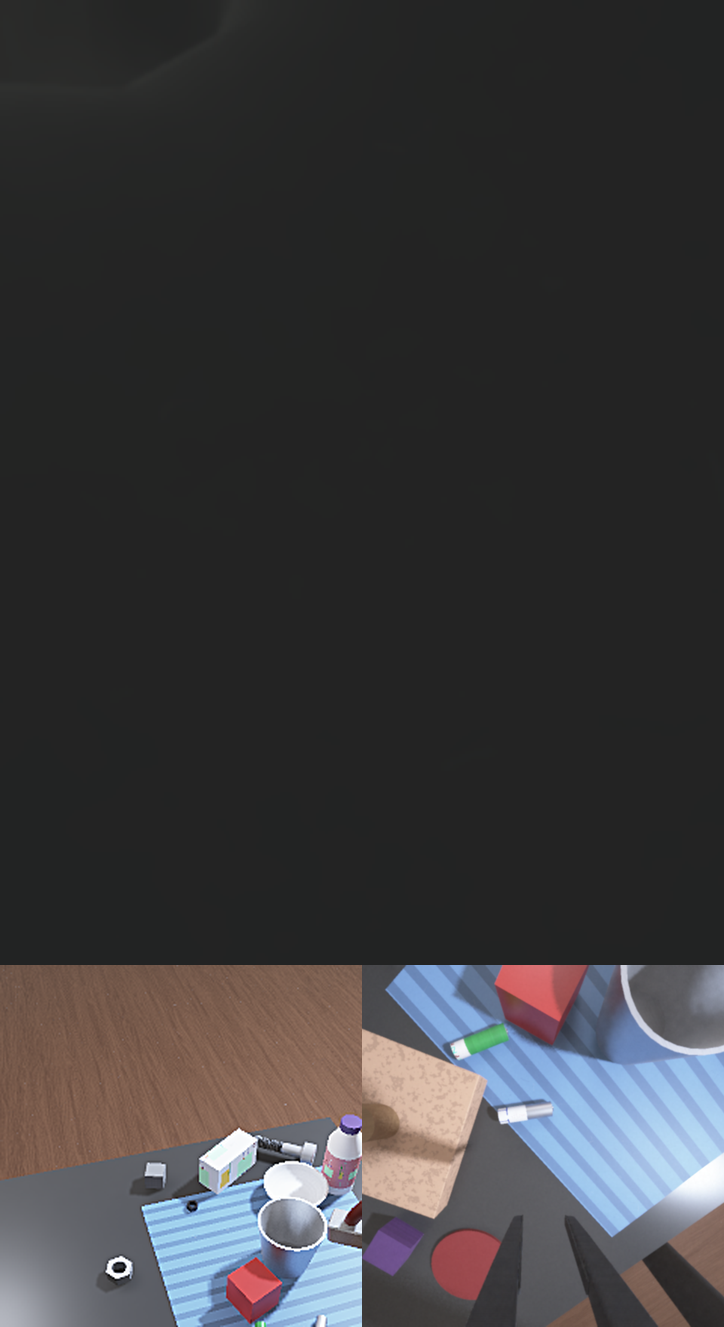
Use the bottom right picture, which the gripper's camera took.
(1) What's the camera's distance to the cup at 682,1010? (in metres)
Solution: Approx. 0.164 metres.
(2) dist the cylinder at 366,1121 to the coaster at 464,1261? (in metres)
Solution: Approx. 0.171 metres.
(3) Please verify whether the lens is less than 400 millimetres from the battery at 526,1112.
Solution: Yes.
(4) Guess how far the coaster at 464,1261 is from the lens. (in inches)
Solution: Approx. 8.4 inches.
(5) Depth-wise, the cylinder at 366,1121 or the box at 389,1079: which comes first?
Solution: The cylinder.
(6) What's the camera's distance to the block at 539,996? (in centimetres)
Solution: Approx. 13.0 centimetres.
